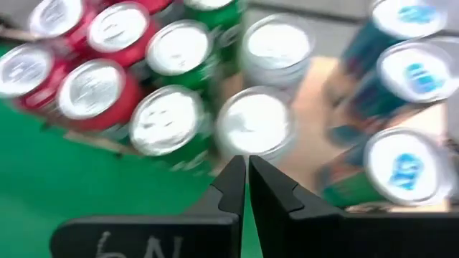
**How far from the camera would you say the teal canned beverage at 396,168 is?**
about 15.0 cm

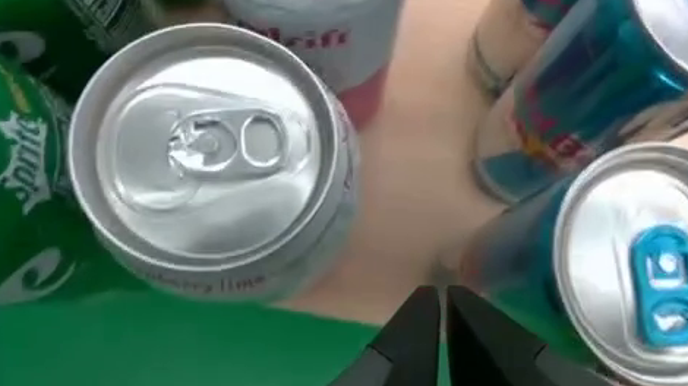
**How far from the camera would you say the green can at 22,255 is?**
about 11.0 cm

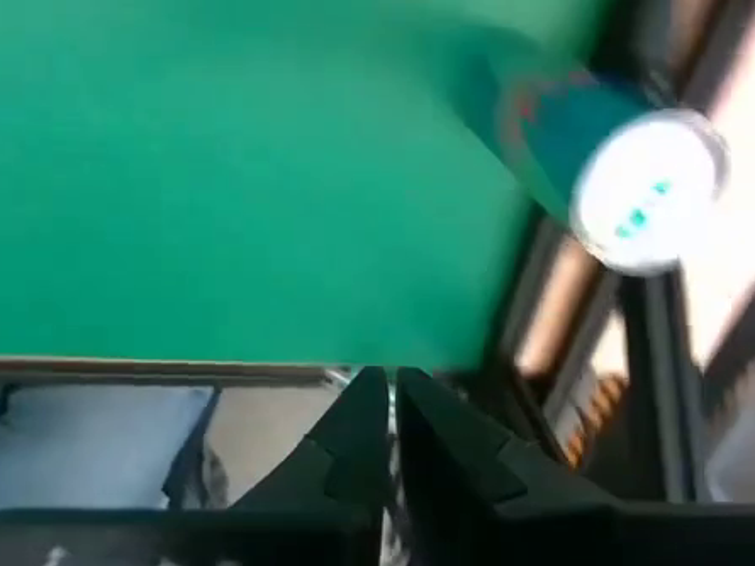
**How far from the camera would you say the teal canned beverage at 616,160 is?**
about 16.8 cm

